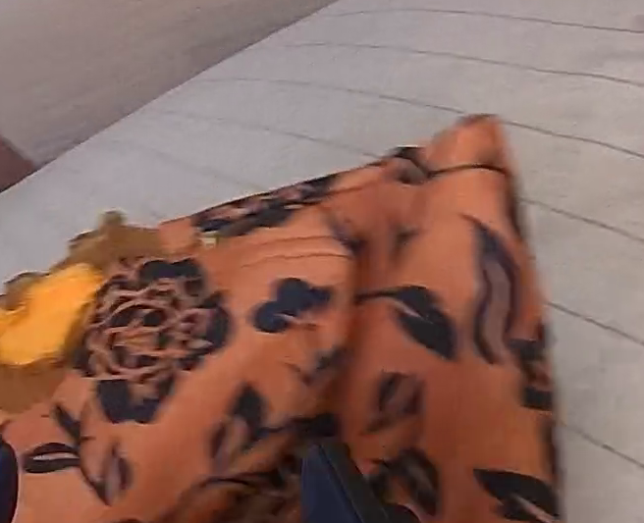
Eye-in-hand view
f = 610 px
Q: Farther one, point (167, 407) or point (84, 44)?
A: point (84, 44)
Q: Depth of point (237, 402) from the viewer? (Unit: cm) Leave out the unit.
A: 19.1
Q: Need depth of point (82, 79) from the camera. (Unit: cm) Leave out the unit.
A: 41.9
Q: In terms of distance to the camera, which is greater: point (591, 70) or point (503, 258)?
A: point (591, 70)
